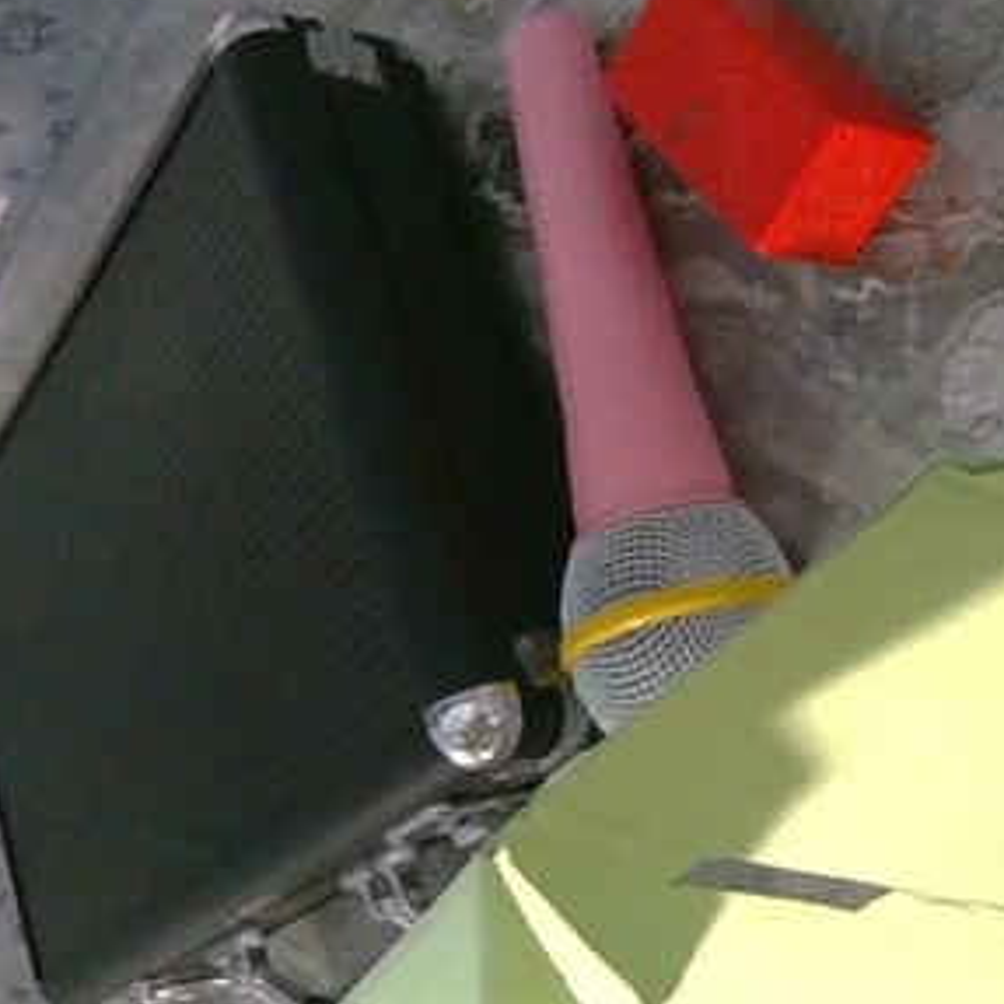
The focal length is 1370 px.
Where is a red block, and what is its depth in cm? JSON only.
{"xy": [746, 103], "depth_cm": 26.0}
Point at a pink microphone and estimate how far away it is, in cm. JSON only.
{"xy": [676, 561], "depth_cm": 27.1}
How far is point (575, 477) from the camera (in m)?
0.300
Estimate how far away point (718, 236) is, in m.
0.306
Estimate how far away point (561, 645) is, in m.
0.290
